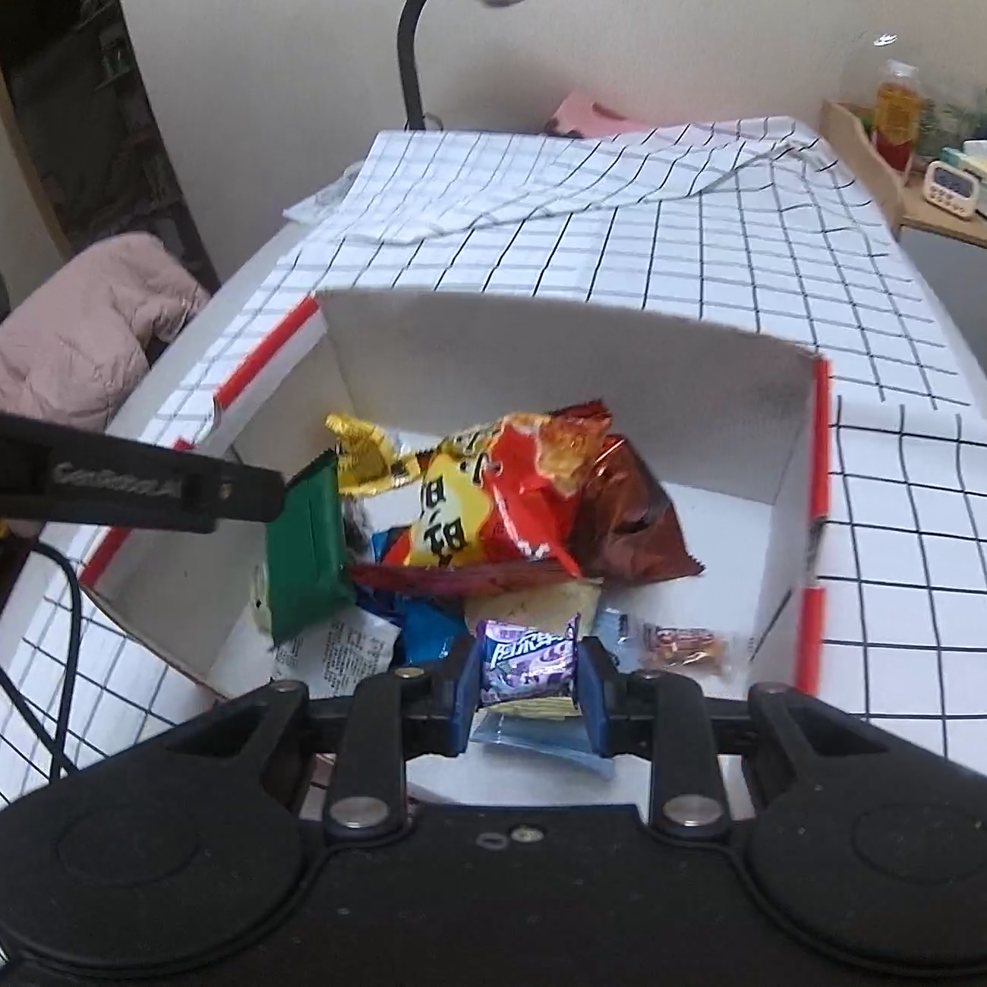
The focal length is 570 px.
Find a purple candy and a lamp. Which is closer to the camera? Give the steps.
Purple candy: at (525, 663), depth ≈ 14.5 cm
Lamp: at (408, 67), depth ≈ 59.9 cm
Depths: 14.5 < 59.9
Answer: purple candy
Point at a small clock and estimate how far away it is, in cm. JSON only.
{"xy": [951, 190], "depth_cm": 49.4}
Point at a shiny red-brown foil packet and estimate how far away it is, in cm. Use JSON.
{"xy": [626, 532], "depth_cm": 24.5}
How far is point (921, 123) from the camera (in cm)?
52.9
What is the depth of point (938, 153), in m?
0.53
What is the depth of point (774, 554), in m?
0.26
